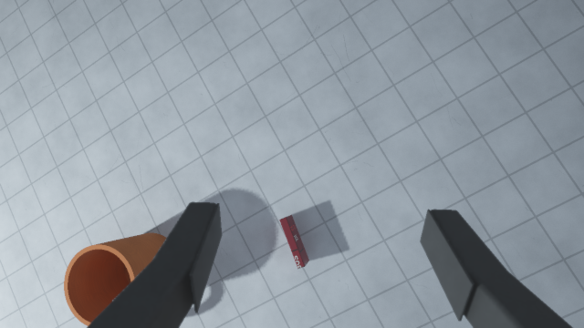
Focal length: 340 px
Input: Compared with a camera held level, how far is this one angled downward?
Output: approx. 78 deg
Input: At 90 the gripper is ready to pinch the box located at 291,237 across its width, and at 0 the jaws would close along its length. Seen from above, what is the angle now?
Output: approx. 67 deg
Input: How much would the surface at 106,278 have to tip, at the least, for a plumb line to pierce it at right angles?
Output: approx. 89 deg
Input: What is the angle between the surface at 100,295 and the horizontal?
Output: approx. 90 deg
